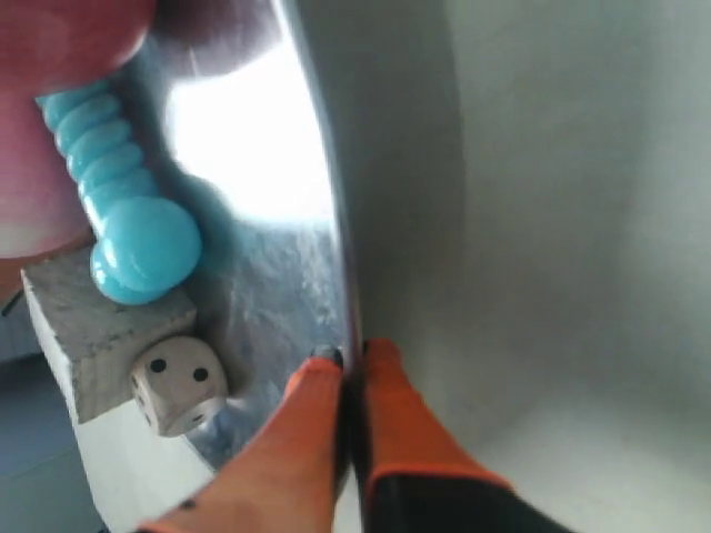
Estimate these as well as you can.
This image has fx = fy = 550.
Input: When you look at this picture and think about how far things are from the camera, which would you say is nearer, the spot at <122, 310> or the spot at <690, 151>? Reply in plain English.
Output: Pretty sure it's the spot at <690, 151>.
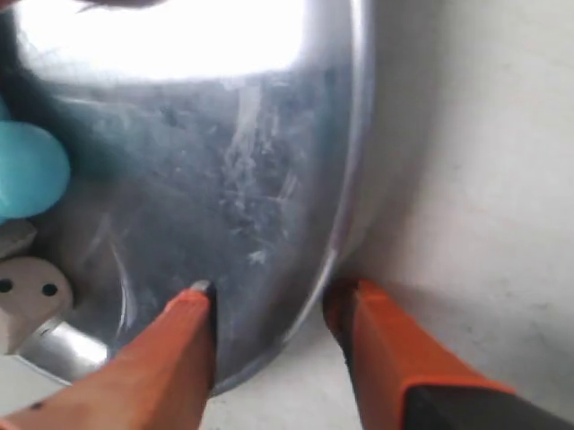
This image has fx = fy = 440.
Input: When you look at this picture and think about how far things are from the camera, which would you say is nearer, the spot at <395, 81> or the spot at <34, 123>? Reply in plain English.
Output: Pretty sure it's the spot at <395, 81>.
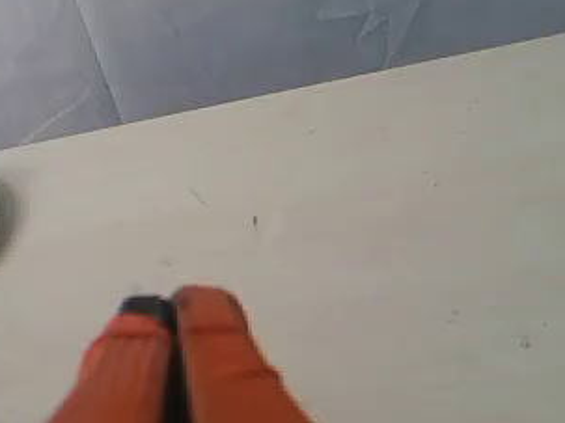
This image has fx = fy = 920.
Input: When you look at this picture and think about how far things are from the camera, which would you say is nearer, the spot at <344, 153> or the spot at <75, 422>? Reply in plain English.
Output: Pretty sure it's the spot at <75, 422>.
